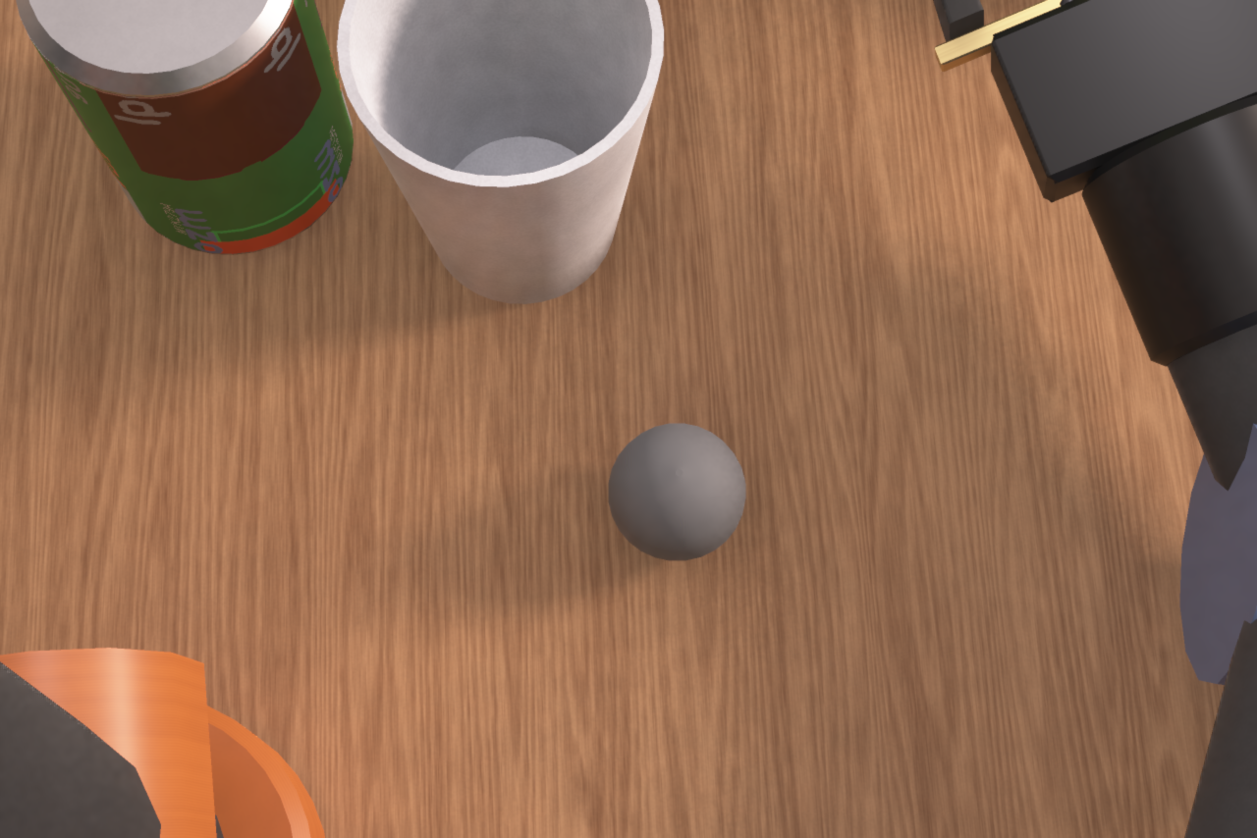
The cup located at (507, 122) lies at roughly 55.6 cm from the camera.
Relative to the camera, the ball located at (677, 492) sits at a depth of 49.1 cm.
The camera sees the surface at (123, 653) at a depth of 39.3 cm.
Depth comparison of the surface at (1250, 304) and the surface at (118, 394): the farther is the surface at (118, 394).
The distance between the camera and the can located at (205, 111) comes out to 46.6 cm.
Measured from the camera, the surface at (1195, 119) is 46.6 cm away.
